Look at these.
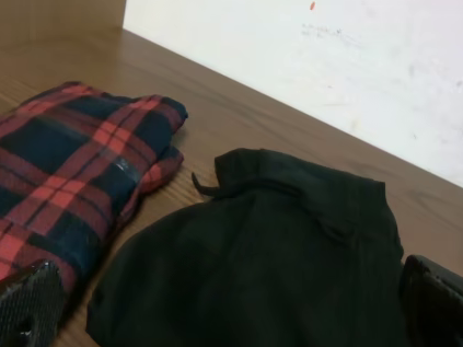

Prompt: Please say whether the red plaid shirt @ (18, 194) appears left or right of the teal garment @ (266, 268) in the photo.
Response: Left

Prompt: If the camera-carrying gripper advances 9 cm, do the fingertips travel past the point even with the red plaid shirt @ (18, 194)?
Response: No

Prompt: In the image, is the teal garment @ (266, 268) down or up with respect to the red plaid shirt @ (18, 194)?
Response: Down

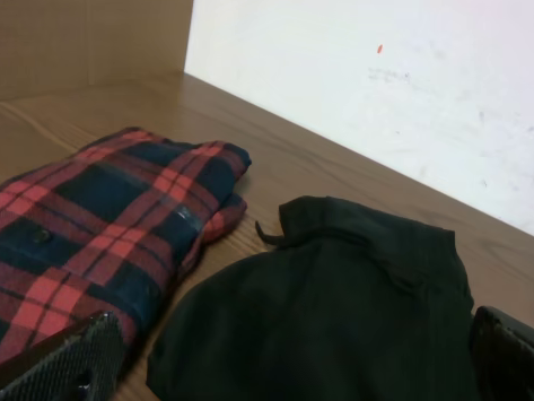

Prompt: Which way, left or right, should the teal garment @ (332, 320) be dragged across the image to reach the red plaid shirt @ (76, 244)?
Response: Left

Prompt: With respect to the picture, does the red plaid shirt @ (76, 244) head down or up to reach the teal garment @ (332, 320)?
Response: Down

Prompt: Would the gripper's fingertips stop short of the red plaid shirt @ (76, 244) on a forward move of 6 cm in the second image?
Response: Yes

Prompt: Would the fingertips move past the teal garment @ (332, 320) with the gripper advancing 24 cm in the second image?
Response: Yes

